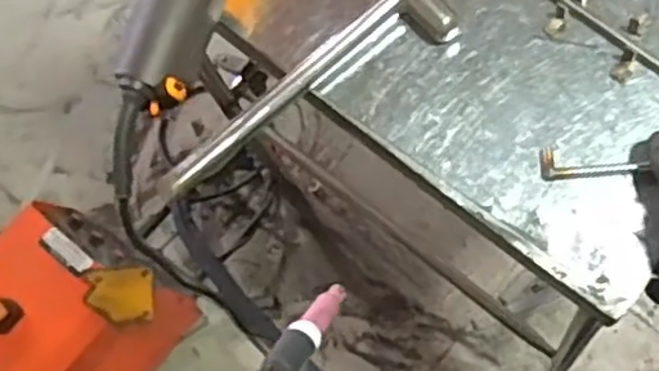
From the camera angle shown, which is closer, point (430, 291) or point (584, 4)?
point (584, 4)

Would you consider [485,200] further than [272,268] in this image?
No

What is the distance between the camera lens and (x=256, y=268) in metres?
1.512

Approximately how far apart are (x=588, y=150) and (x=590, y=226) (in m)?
0.055

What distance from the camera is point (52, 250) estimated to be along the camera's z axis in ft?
3.897

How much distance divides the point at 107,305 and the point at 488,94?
72.4 centimetres

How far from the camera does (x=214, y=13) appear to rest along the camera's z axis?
2.021 feet

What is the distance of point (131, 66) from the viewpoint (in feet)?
1.945

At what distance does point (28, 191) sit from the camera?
1692 mm

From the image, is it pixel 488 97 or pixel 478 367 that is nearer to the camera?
pixel 488 97

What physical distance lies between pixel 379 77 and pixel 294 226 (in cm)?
93.8

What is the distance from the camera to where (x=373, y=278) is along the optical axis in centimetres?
150.6

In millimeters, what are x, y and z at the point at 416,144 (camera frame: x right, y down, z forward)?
(65, -30, 590)

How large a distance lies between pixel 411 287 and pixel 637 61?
928 mm

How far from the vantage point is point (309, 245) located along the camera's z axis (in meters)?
1.523

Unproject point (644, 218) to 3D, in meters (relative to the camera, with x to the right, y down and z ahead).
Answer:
(0.220, 0.023, 0.539)

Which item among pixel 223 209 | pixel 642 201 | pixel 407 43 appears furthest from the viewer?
pixel 223 209

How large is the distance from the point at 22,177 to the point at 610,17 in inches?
54.40

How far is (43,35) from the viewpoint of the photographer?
1.743 meters

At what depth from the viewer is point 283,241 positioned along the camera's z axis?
1526 millimetres

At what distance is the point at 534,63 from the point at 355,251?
0.960m

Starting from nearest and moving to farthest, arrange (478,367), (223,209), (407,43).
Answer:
1. (407,43)
2. (478,367)
3. (223,209)

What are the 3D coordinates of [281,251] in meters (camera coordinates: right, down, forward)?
(-0.085, 0.123, 1.521)
